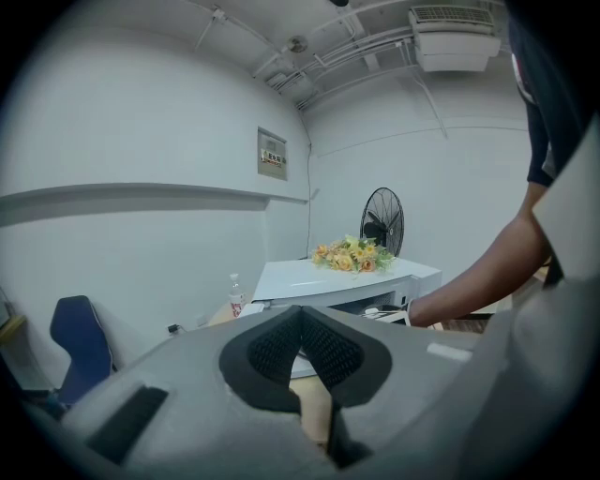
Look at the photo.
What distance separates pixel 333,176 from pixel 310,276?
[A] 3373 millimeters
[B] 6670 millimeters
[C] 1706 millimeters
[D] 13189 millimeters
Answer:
[C]
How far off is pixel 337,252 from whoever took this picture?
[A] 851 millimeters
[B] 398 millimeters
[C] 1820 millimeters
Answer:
[B]
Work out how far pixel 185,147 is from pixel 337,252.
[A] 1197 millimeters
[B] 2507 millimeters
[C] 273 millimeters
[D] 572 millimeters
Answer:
[A]
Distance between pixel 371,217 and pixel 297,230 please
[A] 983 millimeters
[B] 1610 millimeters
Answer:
[A]
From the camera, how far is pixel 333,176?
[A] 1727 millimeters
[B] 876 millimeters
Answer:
[A]
